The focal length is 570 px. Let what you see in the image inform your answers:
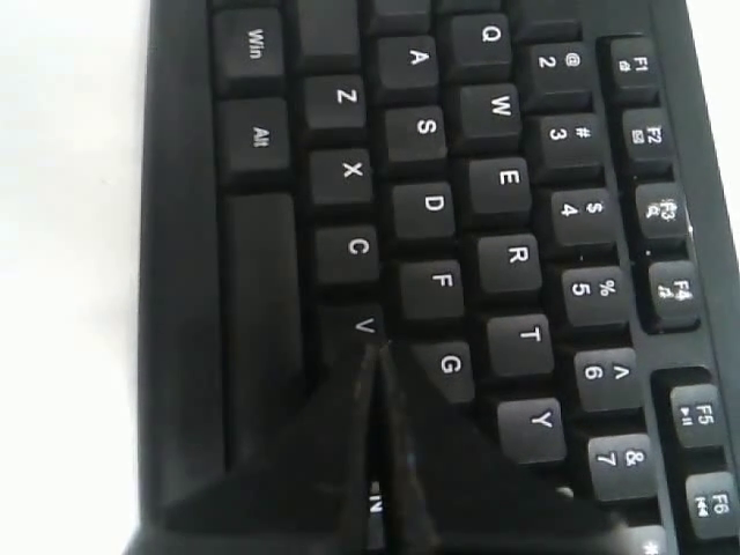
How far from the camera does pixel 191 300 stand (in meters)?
0.133

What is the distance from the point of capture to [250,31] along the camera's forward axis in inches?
5.58

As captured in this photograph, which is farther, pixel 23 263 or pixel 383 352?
pixel 23 263

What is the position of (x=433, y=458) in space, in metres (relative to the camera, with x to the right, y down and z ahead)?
(0.008, 0.026, 0.072)

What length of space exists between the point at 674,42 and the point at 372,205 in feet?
0.297

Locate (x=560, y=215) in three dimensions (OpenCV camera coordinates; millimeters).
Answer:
(45, -9, 136)

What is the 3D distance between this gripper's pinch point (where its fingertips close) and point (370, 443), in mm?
28

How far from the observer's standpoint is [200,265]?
0.135m

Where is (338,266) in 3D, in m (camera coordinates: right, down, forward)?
(-0.007, 0.003, 0.131)

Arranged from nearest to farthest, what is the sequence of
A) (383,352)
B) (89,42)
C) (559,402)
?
(383,352) < (559,402) < (89,42)

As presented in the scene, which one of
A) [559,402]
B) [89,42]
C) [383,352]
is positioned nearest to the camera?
[383,352]

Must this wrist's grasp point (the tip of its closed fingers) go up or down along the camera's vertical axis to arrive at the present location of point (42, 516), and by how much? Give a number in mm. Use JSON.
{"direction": "down", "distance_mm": 28}

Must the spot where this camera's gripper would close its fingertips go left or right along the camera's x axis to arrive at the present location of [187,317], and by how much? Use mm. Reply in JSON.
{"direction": "left", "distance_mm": 44}

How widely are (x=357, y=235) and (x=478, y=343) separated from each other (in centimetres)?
3.7

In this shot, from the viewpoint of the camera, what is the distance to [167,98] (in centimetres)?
14.2

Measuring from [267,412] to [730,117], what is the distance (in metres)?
0.150

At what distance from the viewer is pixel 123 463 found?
13.9 cm

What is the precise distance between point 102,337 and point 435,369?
0.083 meters

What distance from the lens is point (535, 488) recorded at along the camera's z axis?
6.4 centimetres

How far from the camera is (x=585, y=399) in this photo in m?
0.128

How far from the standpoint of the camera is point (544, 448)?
12.6 centimetres

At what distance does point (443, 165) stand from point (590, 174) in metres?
0.036

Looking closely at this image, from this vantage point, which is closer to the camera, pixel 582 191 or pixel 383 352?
pixel 383 352

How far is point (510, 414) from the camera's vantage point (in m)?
0.127

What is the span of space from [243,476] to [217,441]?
0.216 feet

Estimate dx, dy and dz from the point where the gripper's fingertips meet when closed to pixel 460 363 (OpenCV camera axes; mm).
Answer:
(19, -9, 9)
